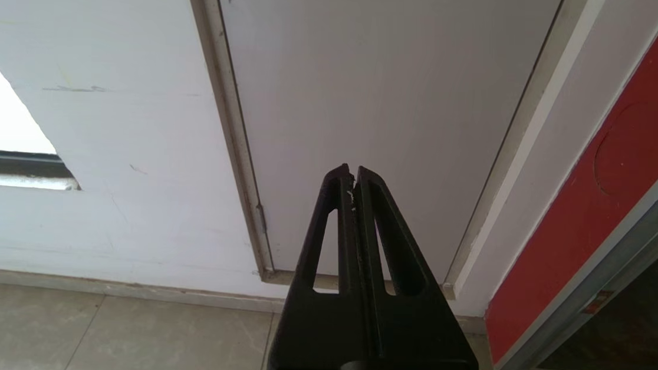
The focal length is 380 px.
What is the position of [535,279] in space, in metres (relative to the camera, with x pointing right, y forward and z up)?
(0.422, 0.794, -0.194)

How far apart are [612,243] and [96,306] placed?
1.397m

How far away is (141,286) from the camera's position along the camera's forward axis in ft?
3.970

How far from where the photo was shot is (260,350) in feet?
3.757

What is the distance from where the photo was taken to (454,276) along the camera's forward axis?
3.406ft

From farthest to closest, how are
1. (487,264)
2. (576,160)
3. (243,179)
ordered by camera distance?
(487,264), (243,179), (576,160)

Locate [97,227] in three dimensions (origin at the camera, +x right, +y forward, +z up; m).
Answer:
(-0.618, 1.001, -0.112)

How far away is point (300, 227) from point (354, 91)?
1.344ft

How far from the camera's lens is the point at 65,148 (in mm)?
797

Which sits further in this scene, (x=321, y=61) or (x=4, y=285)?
(x=4, y=285)

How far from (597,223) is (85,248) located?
123.5cm

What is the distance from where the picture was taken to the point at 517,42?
58.2 centimetres

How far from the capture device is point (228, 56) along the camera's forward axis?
0.643 metres

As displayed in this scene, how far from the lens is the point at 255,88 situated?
68.1cm

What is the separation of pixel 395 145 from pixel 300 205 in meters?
0.277

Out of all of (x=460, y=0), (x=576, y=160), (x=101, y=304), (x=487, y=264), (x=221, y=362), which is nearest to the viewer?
(x=460, y=0)

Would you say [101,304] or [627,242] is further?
[101,304]

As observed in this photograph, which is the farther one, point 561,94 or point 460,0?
point 561,94

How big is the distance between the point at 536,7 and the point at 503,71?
99mm

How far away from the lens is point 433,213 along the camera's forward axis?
2.869ft

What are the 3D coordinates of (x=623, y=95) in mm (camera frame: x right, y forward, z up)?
(429, 575, 131)

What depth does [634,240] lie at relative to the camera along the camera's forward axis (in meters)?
0.552

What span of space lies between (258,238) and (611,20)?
81.7cm
